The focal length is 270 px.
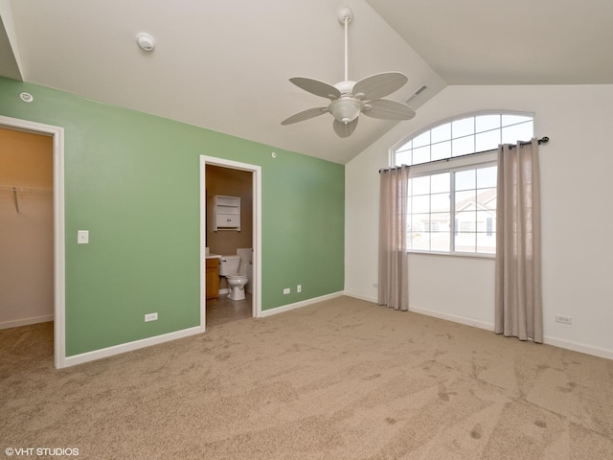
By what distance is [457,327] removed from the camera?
11.6ft

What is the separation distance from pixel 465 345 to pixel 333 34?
3.52 meters

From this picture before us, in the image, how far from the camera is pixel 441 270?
3.90 metres

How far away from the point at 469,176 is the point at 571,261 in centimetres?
148

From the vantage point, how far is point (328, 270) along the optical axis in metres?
4.87

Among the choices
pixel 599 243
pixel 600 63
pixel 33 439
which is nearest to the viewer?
pixel 33 439

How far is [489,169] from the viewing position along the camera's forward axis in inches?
138

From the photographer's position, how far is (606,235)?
268cm

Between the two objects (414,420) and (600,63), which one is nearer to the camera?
(414,420)

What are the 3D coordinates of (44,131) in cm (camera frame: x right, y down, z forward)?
(-234, -88, 237)

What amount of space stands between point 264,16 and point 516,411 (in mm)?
3588

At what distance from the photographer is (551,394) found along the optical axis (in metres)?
2.05

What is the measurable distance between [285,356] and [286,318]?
3.83 ft

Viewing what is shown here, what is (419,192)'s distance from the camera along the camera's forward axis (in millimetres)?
4270

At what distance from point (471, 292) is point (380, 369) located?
2.00m

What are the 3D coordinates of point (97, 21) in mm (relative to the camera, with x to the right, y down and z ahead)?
(-1567, -1560, 1986)

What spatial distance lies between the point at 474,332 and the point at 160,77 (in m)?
4.53

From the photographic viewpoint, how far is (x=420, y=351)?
110 inches

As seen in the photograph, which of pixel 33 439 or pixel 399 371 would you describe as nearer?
pixel 33 439

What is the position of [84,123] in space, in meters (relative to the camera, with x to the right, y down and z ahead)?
(-2.12, -1.02, 2.53)

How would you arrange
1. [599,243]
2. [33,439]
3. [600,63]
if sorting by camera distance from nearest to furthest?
[33,439] → [600,63] → [599,243]

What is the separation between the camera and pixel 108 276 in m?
2.67

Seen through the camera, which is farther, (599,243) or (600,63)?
(599,243)
